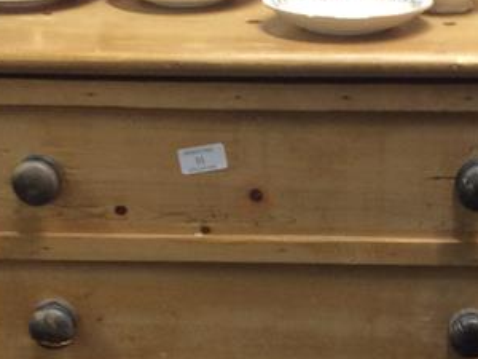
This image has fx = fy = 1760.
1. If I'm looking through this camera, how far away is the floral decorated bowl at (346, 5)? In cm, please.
154.7
